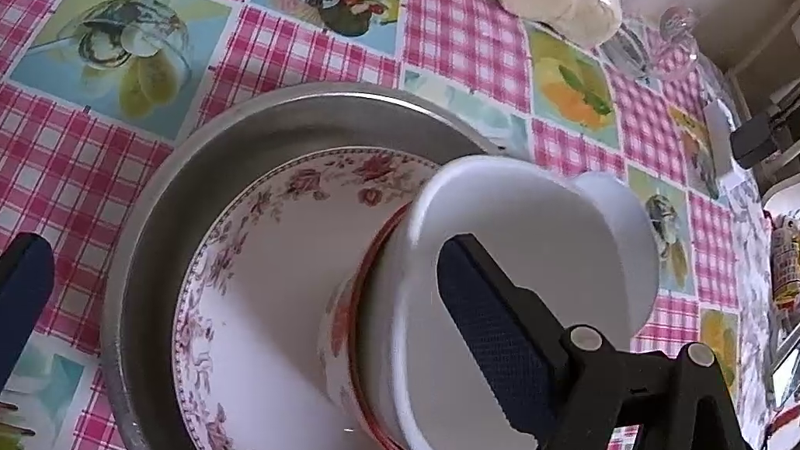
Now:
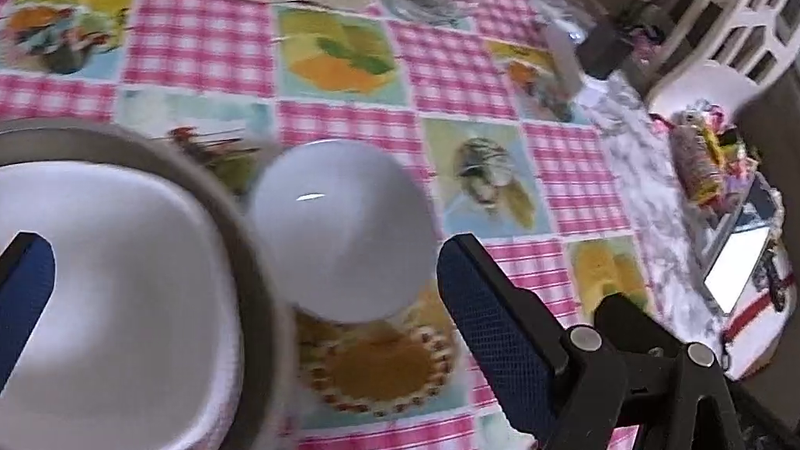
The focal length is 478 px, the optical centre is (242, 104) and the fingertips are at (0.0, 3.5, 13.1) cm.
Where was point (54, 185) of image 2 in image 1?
[507, 184]
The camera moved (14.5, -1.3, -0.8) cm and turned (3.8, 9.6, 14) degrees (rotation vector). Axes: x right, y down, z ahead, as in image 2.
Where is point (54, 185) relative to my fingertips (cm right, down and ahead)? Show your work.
Same point in image 1: (507, 184)
Lens distortion: too large to triangulate
Depth by eye ≈ 16.5 cm
Right of the camera ≈ -6.9 cm
Down from the camera ≈ 3.0 cm
From the fingertips = (right, down, depth) - fingertips = (-6.9, 3.0, 16.5) - (0.0, 3.5, 13.1) = (-6.9, -0.5, 3.4) cm
Would the fingertips close on that exact spot? no
